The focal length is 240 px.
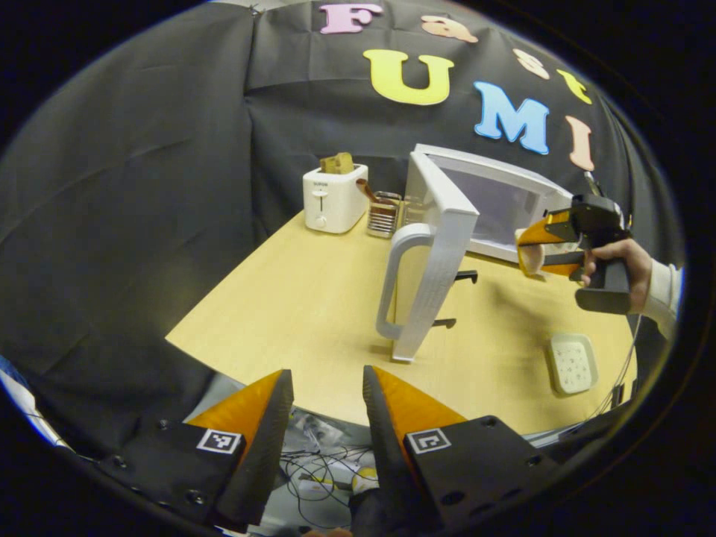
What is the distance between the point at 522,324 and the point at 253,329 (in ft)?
1.687

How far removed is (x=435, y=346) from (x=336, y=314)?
0.585 feet

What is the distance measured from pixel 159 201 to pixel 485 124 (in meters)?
1.197

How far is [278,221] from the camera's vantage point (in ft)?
3.464

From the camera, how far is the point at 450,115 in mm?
699

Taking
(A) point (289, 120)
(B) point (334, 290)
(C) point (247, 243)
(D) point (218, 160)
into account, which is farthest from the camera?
(C) point (247, 243)

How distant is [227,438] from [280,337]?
0.998 feet

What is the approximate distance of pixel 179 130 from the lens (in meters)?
0.440

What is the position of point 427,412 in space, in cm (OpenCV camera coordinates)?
(3.5, 7.4, 8.7)

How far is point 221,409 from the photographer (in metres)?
0.080

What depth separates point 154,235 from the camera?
482mm

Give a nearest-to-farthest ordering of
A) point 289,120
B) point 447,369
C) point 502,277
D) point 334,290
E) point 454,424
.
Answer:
point 454,424 → point 447,369 → point 334,290 → point 502,277 → point 289,120

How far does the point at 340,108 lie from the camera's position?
2.341 feet

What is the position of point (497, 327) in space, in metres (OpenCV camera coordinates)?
(0.272, 0.124, 0.386)

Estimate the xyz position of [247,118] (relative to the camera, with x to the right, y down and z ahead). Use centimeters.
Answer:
(-40.8, -68.3, 68.9)

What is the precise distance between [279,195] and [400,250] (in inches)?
35.60

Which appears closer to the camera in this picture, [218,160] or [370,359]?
[370,359]

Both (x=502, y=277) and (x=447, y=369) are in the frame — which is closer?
(x=447, y=369)

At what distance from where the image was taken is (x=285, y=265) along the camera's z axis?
0.500 m

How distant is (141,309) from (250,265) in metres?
0.408

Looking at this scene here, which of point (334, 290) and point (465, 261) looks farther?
point (465, 261)

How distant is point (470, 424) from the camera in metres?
0.067

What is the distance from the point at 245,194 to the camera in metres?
0.830
